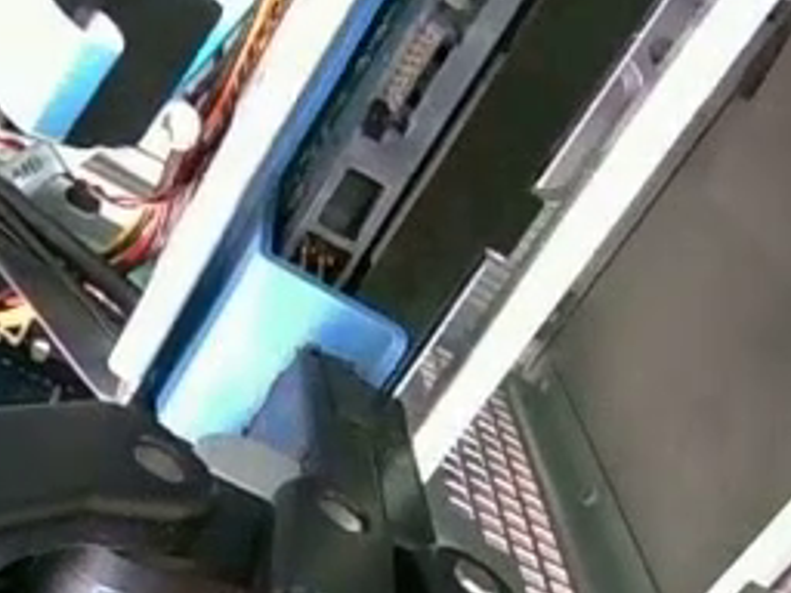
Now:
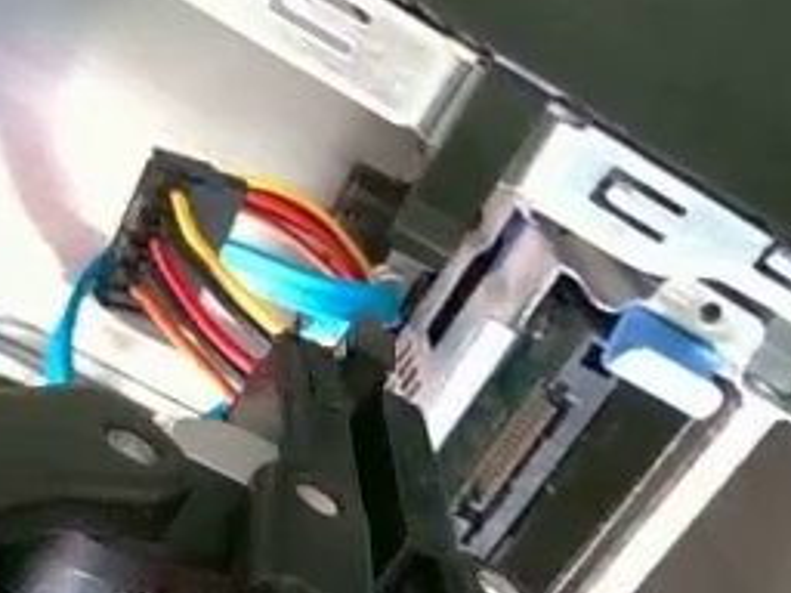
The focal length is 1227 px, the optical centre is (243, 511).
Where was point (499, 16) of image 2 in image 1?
out of view
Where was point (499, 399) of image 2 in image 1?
out of view
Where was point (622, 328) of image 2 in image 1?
out of view
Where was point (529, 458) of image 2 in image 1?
out of view
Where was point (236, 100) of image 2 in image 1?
out of view
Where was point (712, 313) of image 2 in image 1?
out of view
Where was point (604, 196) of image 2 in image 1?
out of view
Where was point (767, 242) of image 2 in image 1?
out of view
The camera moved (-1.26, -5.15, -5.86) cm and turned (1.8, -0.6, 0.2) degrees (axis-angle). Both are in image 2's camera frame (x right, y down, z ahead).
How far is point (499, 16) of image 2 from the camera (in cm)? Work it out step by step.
Same point in image 1: out of view, so can't triangulate
Estimated depth ≈ 14.3 cm
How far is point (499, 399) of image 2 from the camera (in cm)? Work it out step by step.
Same point in image 1: out of view, so can't triangulate
Estimated depth ≈ 19.3 cm
